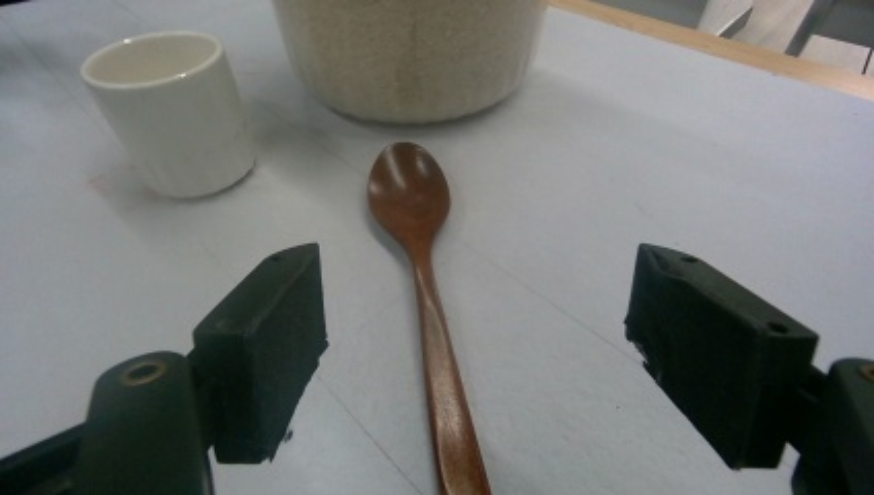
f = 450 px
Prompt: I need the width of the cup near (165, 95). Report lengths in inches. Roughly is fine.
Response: 2 inches.

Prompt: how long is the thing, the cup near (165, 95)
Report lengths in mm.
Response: 86 millimetres.

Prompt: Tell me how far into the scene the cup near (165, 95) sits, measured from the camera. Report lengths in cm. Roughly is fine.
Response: 20 centimetres.

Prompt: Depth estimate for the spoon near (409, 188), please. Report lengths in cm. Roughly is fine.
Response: 22 centimetres.

